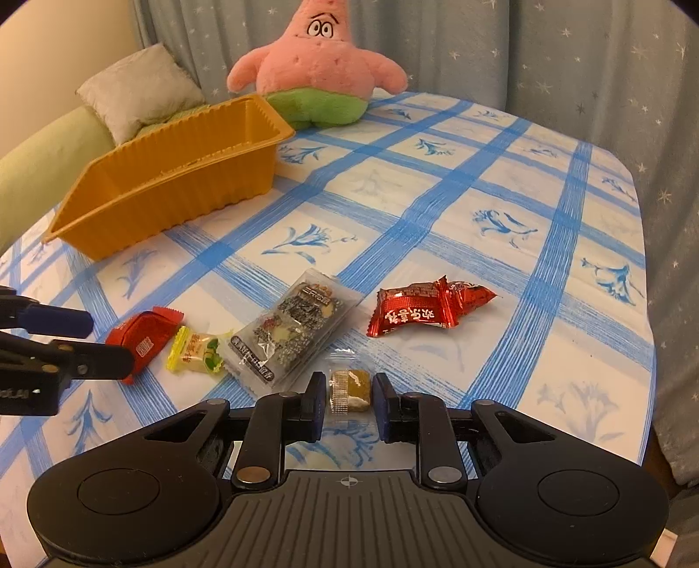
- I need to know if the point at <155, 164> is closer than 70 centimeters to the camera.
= yes
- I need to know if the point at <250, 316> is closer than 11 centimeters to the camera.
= no
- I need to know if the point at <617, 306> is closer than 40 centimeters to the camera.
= yes
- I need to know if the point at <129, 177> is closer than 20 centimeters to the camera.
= no
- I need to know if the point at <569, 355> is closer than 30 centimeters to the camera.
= yes
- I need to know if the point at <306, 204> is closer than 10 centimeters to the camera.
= no
